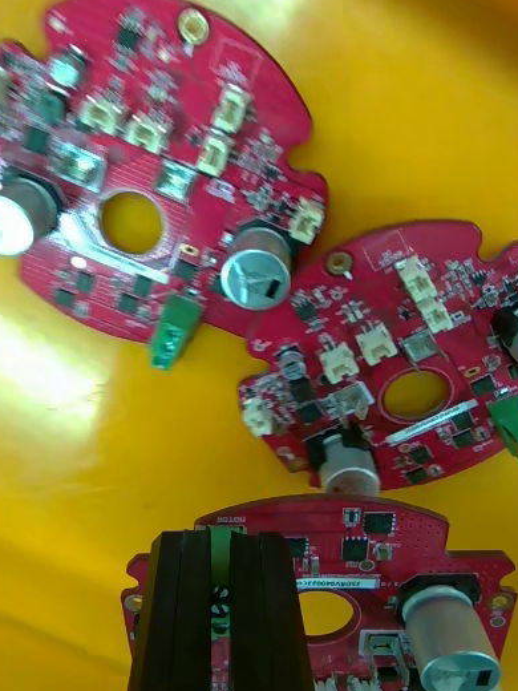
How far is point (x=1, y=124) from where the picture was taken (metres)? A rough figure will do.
0.12 metres
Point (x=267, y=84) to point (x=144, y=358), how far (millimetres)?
86 millimetres
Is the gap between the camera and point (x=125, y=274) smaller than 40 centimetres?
Yes
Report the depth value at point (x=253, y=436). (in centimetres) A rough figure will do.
17 centimetres
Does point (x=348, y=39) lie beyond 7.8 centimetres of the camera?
Yes
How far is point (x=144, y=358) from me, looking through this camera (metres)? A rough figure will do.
0.16 metres
